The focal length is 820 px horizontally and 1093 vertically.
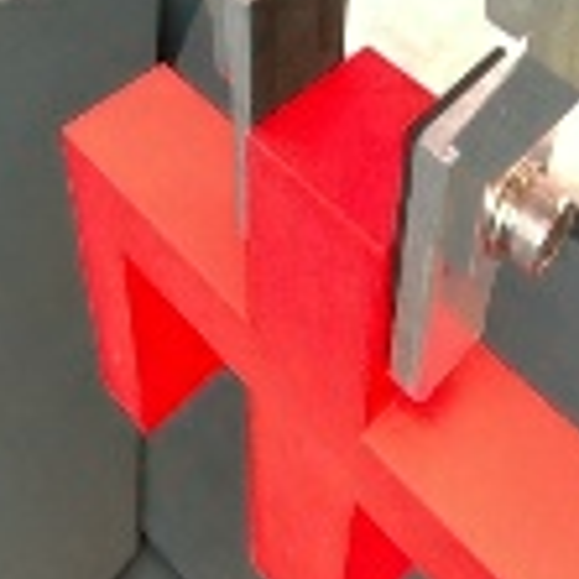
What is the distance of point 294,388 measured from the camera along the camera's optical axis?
16.3 centimetres

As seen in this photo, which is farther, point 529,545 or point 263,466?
point 263,466

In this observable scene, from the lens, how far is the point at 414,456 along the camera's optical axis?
0.149m

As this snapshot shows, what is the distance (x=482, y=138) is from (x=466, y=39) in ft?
0.707

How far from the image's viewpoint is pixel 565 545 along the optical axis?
139 millimetres

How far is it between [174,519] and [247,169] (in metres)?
0.287

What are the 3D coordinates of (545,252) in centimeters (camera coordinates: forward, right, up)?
(11.6, 3.6, 0.4)

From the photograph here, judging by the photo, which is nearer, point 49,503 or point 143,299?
point 143,299

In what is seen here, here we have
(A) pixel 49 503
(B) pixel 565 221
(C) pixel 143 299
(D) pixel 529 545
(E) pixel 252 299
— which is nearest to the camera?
(B) pixel 565 221

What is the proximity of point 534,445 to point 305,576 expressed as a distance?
2.56 inches

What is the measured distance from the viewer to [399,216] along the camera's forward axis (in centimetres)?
13.0

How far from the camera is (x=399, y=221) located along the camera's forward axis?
13.0 cm

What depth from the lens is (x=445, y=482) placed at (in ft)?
0.478

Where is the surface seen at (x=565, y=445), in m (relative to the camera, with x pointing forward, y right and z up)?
(0.151, 0.052, -0.022)

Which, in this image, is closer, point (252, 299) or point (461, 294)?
point (461, 294)

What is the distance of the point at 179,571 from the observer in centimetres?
41.1

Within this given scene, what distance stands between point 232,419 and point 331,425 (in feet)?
0.805

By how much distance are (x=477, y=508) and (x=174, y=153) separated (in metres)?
0.095

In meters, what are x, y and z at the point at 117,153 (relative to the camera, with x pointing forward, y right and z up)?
(0.194, -0.040, 0.023)

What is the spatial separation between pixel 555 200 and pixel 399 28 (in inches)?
9.01

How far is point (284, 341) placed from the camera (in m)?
0.159

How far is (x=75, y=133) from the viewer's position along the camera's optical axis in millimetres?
199

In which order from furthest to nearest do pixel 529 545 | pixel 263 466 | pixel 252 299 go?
pixel 263 466
pixel 252 299
pixel 529 545
